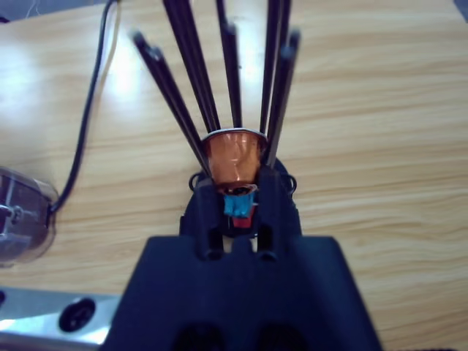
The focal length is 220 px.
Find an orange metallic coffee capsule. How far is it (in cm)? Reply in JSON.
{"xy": [235, 149], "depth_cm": 10.7}
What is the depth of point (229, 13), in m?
0.34
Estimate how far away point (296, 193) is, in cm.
25.5
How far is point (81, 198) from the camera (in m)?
0.26
